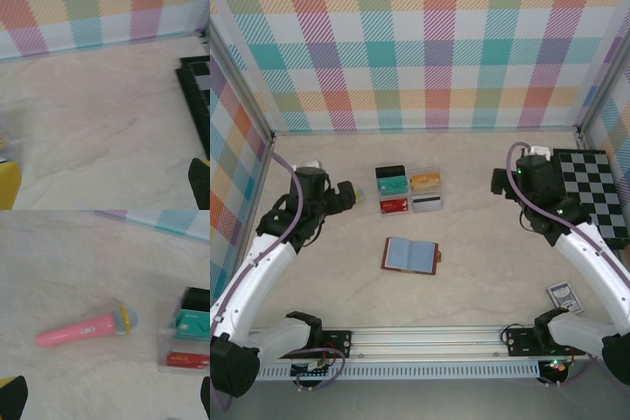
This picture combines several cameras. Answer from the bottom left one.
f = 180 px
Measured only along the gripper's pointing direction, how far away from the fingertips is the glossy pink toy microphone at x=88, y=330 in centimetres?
19.6 cm

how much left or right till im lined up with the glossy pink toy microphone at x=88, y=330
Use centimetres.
left: 4.1 cm

